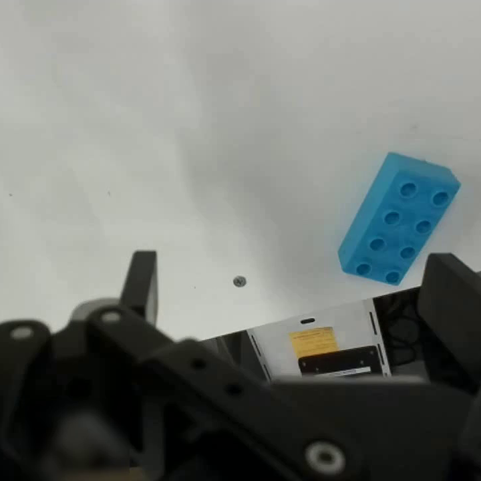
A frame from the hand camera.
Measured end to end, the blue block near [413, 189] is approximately 65 mm.
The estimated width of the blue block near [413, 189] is 35 mm.
